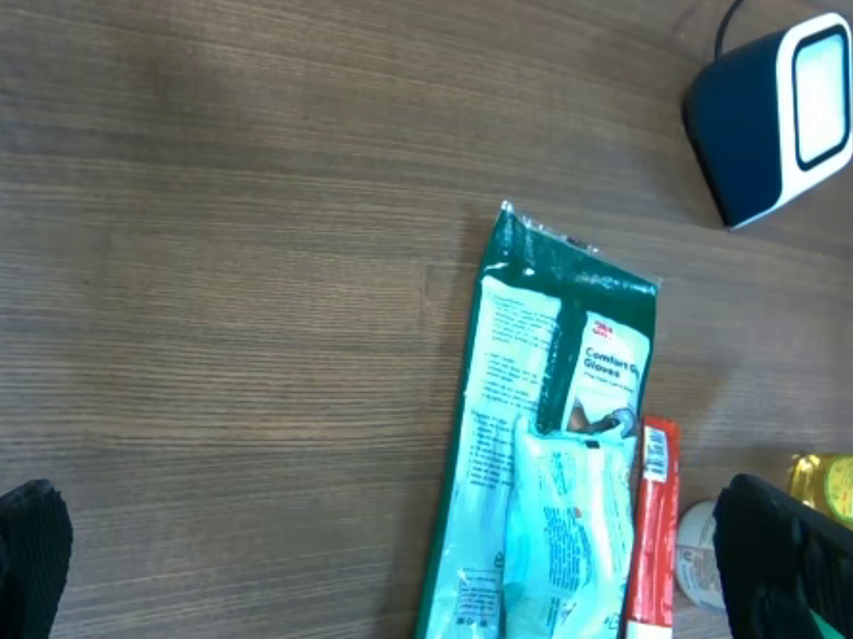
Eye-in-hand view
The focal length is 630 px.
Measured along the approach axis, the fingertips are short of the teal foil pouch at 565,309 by 10 in.
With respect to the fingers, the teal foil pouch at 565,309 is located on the right.
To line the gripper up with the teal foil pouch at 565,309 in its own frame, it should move 4 in to the right and 4 in down.
